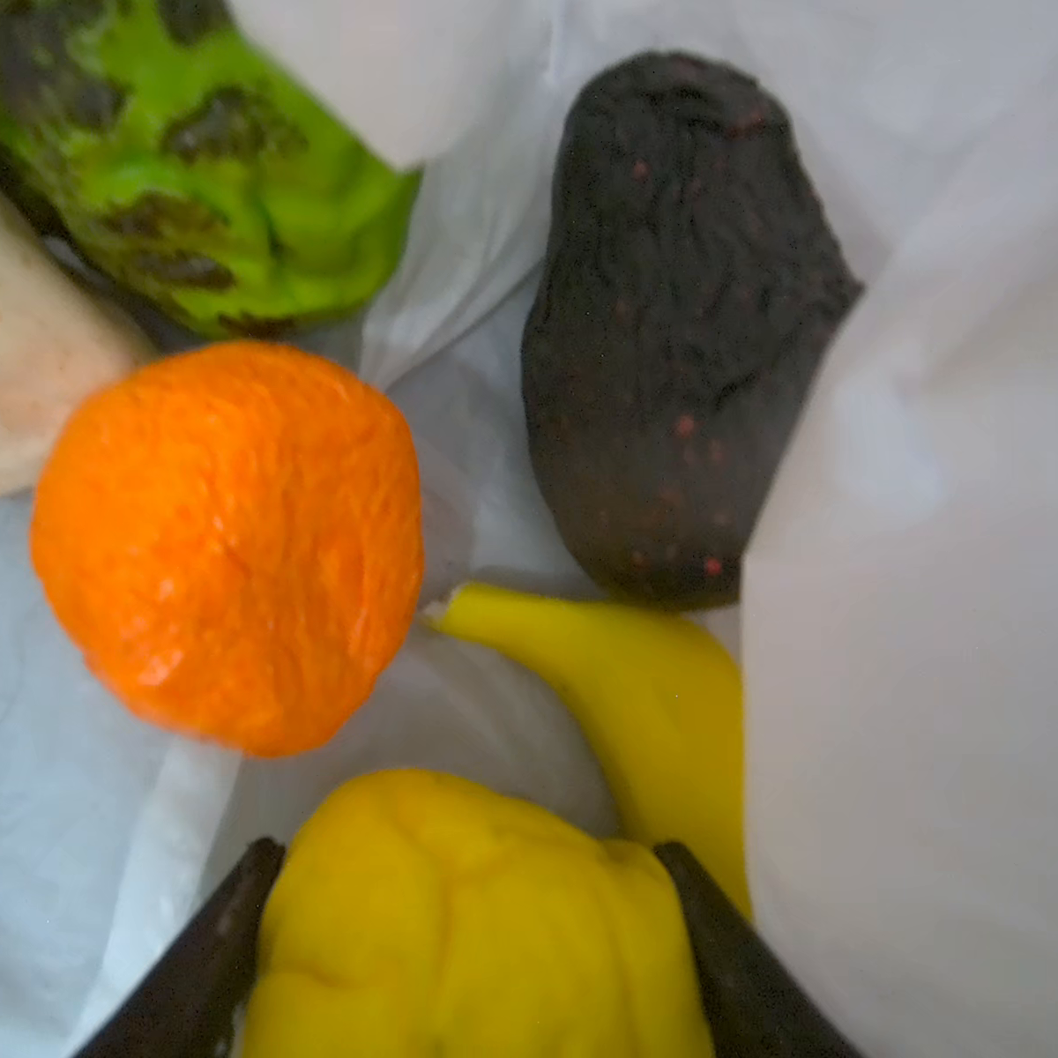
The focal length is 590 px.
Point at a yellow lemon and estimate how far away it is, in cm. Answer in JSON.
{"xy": [472, 933], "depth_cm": 6.8}
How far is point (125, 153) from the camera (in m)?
0.069
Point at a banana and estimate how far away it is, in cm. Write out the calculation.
Location: (651, 696)
Opposite edges: (598, 756), (721, 642)
Span in pixels = √((721 − 598)² + (756 − 642)²) = 168 px
Physical span ≈ 3.0 cm
Depth = focal length × physical span / span in pixels = 590 × 3.0 / 168 = 10.5 cm
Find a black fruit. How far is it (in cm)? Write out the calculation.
Location: (671, 331)
Opposite edges: (534, 303), (821, 359)
Span in pixels = √((821 − 534)² + (359 − 303)²) = 292 px
Physical span ≈ 4.2 cm
Depth = focal length × physical span / span in pixels = 590 × 4.2 / 292 = 8.5 cm
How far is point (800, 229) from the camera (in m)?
0.081
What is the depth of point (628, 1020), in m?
0.067
